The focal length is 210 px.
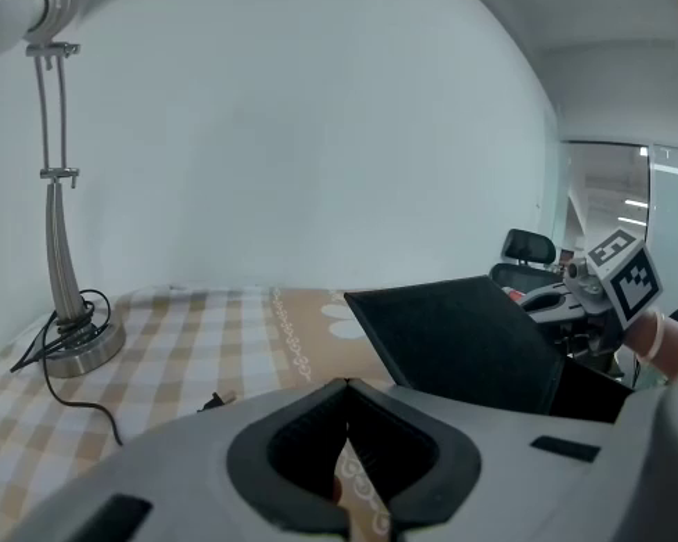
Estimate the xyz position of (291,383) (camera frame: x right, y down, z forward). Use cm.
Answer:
(-5.7, 13.3, 22.7)

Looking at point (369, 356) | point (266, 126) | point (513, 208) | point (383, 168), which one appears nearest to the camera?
point (369, 356)

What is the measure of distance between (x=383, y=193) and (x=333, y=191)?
150mm

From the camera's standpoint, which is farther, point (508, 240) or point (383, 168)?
point (508, 240)

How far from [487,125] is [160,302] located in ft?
4.17

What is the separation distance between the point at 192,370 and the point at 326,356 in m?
0.18

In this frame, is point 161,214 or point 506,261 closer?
point 161,214

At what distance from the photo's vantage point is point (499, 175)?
81.0cm

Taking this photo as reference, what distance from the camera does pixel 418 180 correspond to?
59.5 centimetres

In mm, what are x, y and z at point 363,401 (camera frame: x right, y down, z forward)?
(11, 60, 86)

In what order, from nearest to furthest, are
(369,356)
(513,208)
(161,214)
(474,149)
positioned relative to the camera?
(369,356)
(161,214)
(474,149)
(513,208)

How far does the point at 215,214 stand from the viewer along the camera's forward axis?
1.297ft

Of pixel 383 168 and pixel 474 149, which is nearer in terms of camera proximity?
pixel 383 168

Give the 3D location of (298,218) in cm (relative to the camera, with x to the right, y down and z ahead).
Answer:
(-9.3, -12.3, 47.4)

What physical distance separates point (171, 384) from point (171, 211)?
336mm

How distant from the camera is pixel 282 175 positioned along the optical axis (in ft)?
1.42

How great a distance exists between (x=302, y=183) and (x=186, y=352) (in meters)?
0.40

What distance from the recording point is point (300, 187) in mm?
457

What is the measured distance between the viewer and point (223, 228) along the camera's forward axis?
410 millimetres

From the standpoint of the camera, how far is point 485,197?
78.6 centimetres

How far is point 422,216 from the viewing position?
0.64 metres

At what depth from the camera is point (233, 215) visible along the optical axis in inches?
16.23

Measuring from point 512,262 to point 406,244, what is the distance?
0.88m
